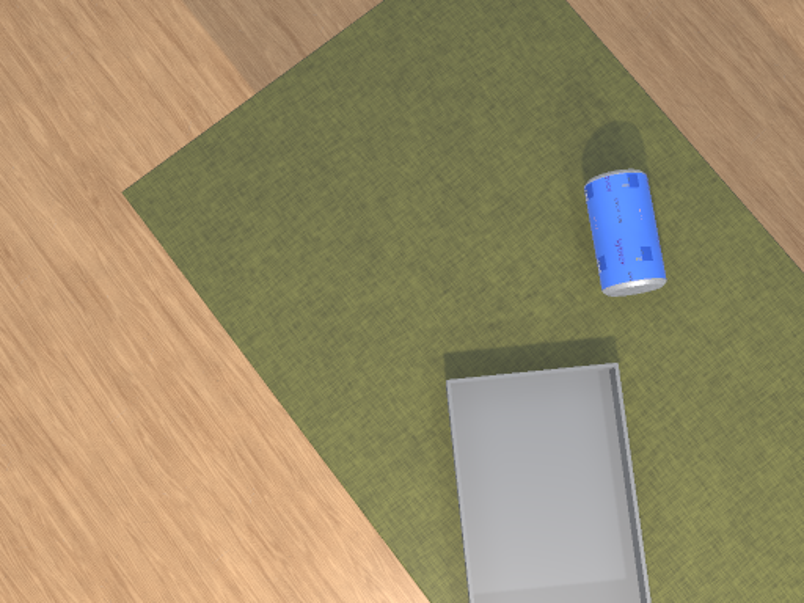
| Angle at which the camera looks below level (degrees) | 80 |
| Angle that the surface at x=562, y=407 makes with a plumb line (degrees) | 90 |
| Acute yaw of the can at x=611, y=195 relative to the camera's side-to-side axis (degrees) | 82 |
